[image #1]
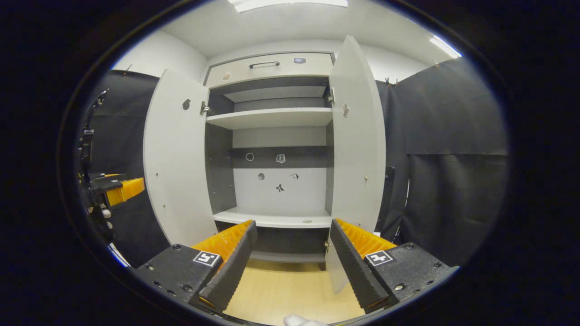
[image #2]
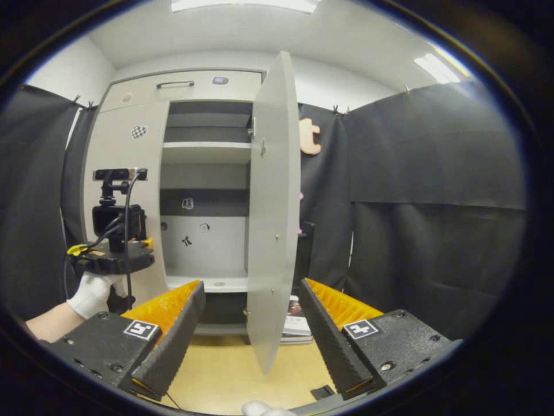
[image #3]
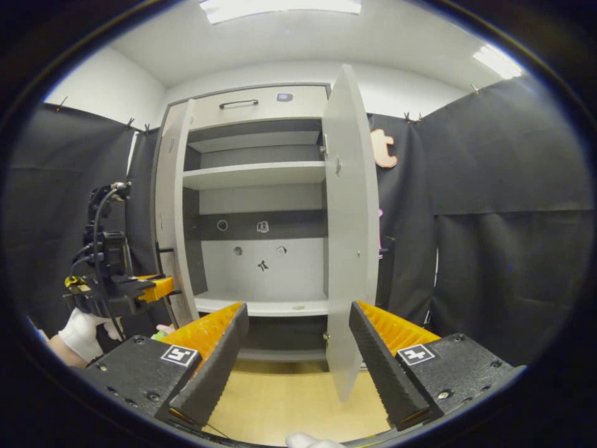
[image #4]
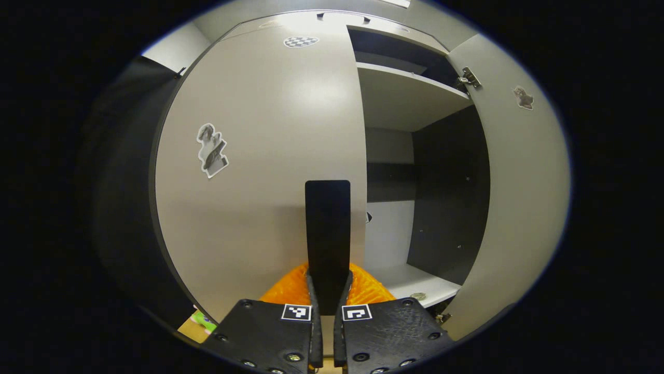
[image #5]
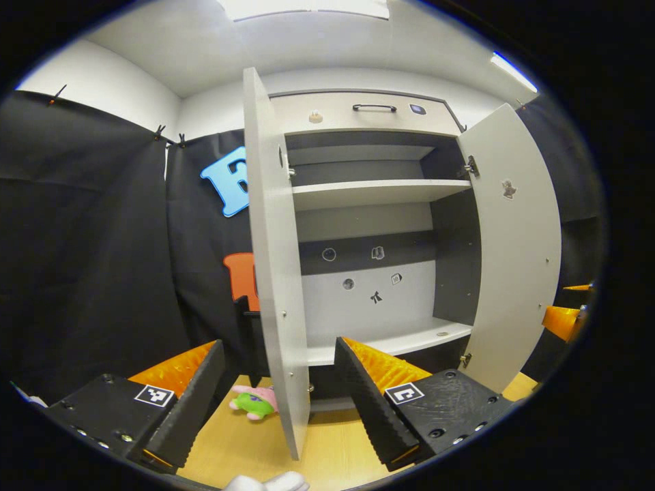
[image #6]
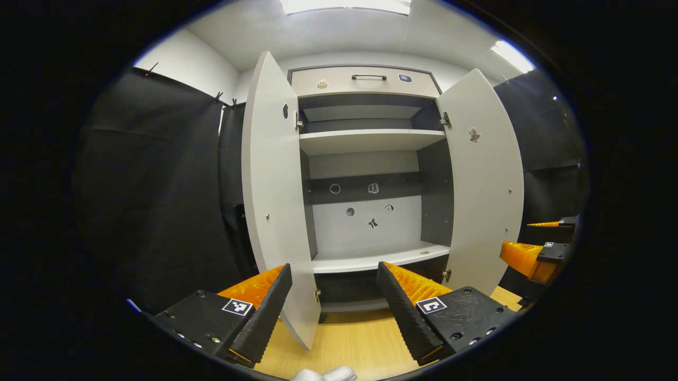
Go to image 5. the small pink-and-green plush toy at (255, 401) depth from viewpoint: 0.414 meters
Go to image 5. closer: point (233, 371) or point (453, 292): Point (453, 292)
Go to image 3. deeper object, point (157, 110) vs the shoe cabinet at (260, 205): Point (157, 110)
